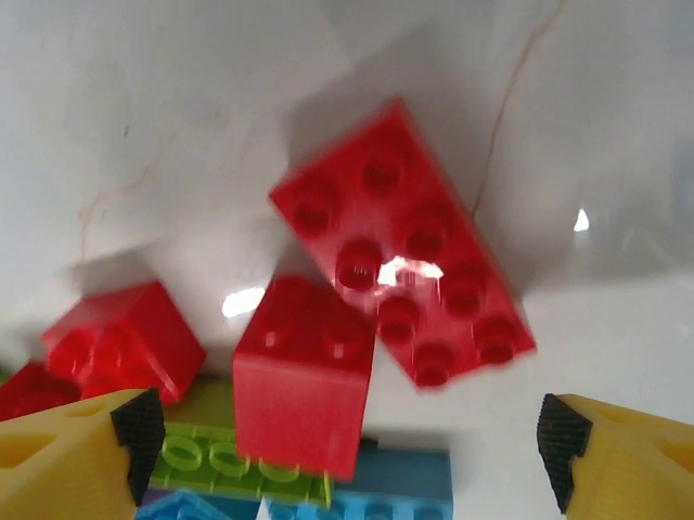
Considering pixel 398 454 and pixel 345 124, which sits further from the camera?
pixel 398 454

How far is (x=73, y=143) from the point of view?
0.354 ft

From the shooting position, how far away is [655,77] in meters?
0.083

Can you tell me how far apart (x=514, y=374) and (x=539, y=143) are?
69mm

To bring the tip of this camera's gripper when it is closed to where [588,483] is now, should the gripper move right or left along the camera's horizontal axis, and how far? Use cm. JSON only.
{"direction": "right", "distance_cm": 4.3}

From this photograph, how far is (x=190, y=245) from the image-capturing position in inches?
4.68

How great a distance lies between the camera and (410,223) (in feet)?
0.278

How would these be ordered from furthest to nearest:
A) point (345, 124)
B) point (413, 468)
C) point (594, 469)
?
point (413, 468) → point (345, 124) → point (594, 469)

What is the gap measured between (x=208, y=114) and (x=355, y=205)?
43 mm

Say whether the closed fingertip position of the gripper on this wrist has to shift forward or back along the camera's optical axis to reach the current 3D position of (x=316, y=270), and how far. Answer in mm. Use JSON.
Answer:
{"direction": "forward", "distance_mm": 23}

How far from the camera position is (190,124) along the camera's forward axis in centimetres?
10.1

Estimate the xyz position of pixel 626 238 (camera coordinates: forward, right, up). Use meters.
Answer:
(0.100, 0.067, 0.005)

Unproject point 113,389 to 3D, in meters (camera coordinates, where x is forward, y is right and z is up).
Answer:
(0.124, -0.068, -0.038)

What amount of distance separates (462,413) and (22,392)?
14.7cm

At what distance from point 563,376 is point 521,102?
0.081 metres

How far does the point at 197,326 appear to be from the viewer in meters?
0.134

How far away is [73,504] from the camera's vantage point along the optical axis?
6.7 cm

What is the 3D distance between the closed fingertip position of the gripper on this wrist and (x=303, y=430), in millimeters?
18

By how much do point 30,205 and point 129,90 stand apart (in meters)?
0.050

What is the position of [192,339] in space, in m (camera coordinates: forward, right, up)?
(0.135, -0.049, -0.025)

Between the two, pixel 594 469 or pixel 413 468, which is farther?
pixel 413 468

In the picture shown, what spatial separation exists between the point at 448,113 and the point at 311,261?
0.051 m

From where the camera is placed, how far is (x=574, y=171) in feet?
0.309

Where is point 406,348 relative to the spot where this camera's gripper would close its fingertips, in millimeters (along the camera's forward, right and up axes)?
(8, 13, 13)

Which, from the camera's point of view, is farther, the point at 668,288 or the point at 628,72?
the point at 668,288

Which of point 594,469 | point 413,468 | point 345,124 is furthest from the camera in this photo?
point 413,468

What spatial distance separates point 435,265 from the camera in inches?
3.52
